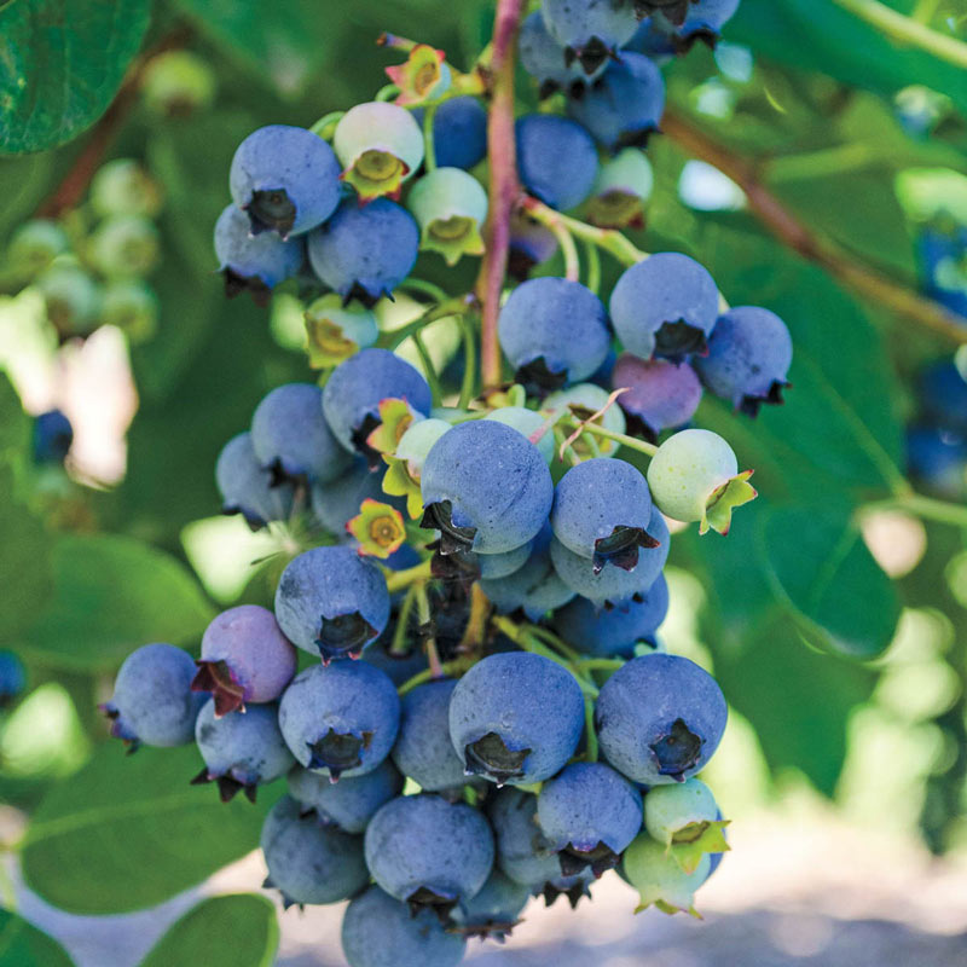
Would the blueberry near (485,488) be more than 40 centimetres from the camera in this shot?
No
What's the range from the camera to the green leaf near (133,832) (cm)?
Around 26.6 centimetres.
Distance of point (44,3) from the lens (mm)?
The camera is 236 millimetres from point (44,3).
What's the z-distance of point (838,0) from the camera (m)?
Point (838,0) sits about 0.268 metres away.
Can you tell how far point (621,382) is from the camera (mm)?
Point (621,382) sits about 214 millimetres away.
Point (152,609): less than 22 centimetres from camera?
No
